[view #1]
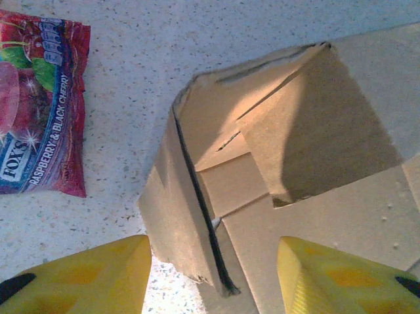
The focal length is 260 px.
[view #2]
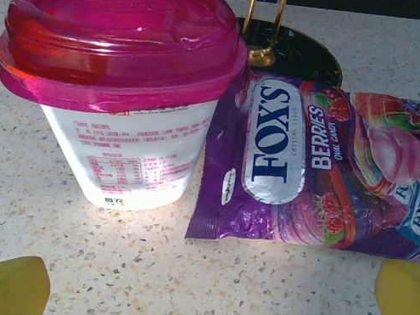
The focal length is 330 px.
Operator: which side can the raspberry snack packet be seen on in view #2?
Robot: right
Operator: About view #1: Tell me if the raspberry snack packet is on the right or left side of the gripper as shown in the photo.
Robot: left
